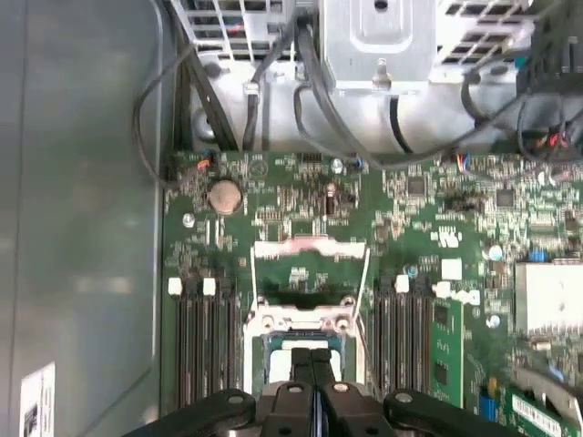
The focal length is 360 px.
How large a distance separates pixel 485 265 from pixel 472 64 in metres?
0.134

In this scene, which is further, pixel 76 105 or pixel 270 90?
pixel 270 90

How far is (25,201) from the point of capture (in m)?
0.109

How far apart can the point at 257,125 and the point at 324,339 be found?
0.148m

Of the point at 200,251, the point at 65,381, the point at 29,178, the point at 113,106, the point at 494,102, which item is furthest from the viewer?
the point at 494,102

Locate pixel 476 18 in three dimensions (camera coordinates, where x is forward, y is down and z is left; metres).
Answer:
(0.192, -0.109, -0.101)

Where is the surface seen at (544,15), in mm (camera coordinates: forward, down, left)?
(185, -107, -131)

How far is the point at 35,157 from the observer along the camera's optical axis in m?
0.113

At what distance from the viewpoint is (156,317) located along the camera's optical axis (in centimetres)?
22.2

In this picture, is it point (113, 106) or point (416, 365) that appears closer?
point (113, 106)

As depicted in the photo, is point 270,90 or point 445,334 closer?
point 445,334

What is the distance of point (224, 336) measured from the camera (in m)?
0.227

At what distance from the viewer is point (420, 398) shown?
0.106 m

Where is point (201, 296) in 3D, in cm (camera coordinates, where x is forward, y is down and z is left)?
(22.3, 4.6, 5.4)

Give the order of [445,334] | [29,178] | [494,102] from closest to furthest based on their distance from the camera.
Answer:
1. [29,178]
2. [445,334]
3. [494,102]

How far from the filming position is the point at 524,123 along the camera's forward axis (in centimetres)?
24.6

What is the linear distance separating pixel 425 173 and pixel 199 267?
0.157 m

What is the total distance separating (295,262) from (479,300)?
0.120 m

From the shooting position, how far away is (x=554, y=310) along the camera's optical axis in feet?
0.725

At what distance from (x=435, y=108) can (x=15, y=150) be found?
0.239 m

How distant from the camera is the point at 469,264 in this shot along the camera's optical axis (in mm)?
231

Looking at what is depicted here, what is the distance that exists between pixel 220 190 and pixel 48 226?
4.48 inches

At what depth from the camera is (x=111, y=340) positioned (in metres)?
0.168
